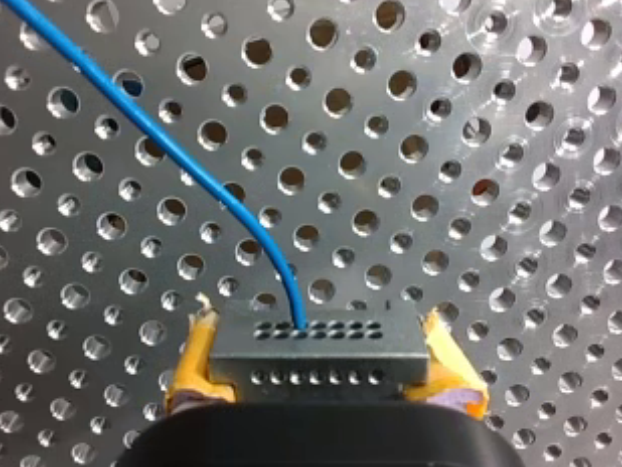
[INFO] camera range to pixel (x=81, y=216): 8 in
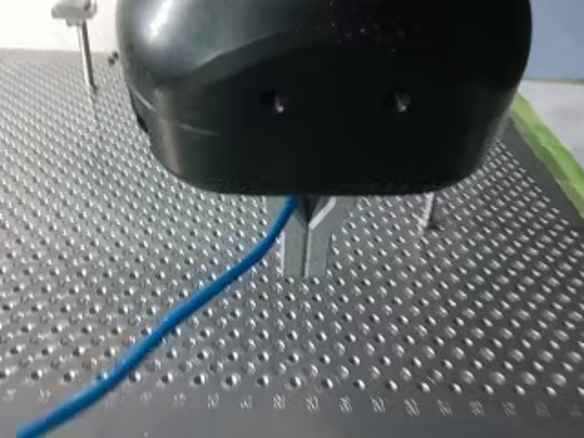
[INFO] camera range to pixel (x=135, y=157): 23 in
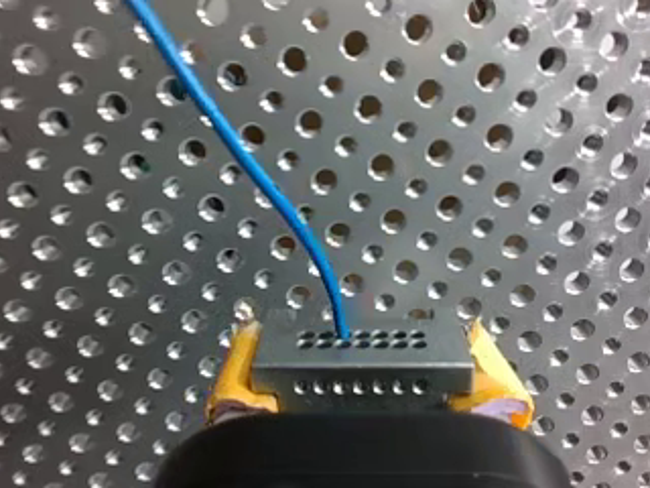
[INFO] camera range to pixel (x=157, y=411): 10 in
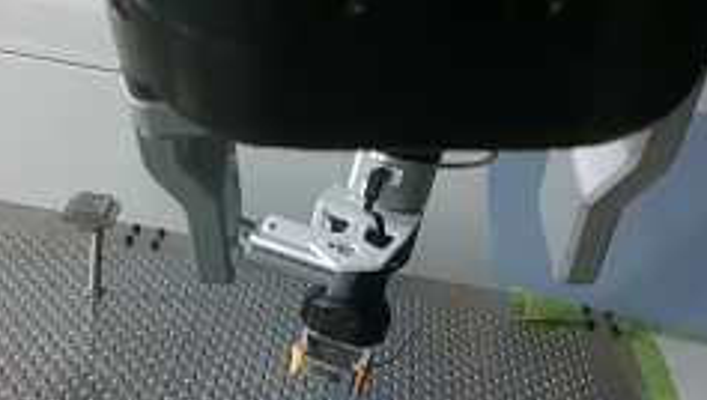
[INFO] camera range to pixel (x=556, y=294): 43 in
